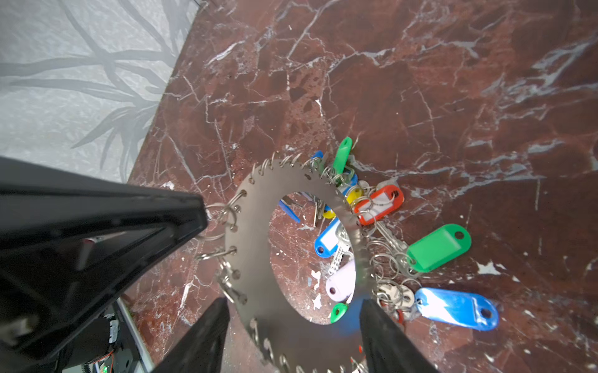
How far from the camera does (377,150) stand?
0.22 meters

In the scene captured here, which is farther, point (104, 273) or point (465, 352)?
point (465, 352)

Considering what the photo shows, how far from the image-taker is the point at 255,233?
0.12 meters

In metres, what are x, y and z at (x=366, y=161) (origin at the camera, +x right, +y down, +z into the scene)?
(0.079, -0.026, 0.222)

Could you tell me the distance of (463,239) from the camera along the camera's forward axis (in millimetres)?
161

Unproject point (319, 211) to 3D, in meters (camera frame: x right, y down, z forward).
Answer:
(0.032, 0.025, 0.237)

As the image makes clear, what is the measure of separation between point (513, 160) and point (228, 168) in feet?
1.08

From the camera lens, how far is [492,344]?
14.3 cm

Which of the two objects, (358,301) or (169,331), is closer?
(358,301)

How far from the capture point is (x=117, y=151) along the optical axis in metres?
0.59

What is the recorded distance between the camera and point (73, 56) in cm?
48.7

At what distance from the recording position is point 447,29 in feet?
0.69

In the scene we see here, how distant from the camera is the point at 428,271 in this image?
0.17 m

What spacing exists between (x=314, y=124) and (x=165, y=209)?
0.22 meters

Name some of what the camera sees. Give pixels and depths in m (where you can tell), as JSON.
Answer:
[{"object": "keyring", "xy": [249, 232]}, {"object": "keys", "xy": [438, 248], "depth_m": 0.165}]

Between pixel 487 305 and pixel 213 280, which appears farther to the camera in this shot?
pixel 213 280

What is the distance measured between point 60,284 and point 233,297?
0.07m

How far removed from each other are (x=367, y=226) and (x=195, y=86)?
0.47 metres
